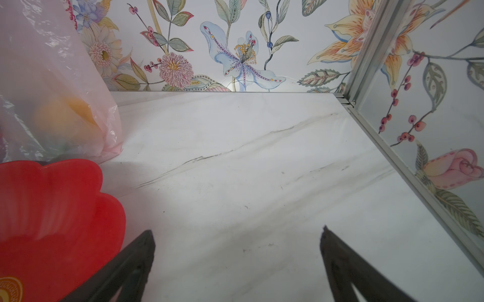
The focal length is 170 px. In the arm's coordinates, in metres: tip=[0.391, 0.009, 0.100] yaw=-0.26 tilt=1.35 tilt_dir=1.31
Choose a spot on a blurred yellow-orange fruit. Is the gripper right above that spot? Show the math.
Blurred yellow-orange fruit: at (62, 112)
Where the gripper would land: (237, 286)
Gap right in the picture ≈ -0.251 m
Gap up in the picture ≈ 0.170 m
Picture right, in the arm's axes = (cos(yaw), sin(yaw)) = (cos(-0.26), sin(-0.26)) = (0.966, -0.257)
Picture up, in the arm's axes = (-sin(yaw), cos(yaw)) = (0.257, 0.966)
Move = gap right × picture right + gap up × picture up = -0.251 × (0.966, -0.257) + 0.170 × (0.257, 0.966) = (-0.199, 0.229) m
Target = tip + move = (0.391, 0.009) + (-0.199, 0.229) = (0.192, 0.238) m
Distance to move = √((-0.199)² + 0.229²) = 0.303 m
Lined up (within 0.02 m)? 0.303 ≥ 0.02, so no
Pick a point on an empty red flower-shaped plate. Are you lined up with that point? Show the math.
Empty red flower-shaped plate: at (52, 209)
Where the gripper would land: (237, 286)
Gap right in the picture ≈ -0.201 m
Gap up in the picture ≈ 0.057 m
Picture right, in the arm's axes = (cos(yaw), sin(yaw)) = (cos(-0.26), sin(-0.26)) = (0.966, -0.257)
Picture up, in the arm's axes = (-sin(yaw), cos(yaw)) = (0.257, 0.966)
Move = gap right × picture right + gap up × picture up = -0.201 × (0.966, -0.257) + 0.057 × (0.257, 0.966) = (-0.180, 0.107) m
Target = tip + move = (0.391, 0.009) + (-0.180, 0.107) = (0.211, 0.116) m
Distance to move = √((-0.180)² + 0.107²) = 0.209 m
Lined up (within 0.02 m)? 0.209 ≥ 0.02, so no
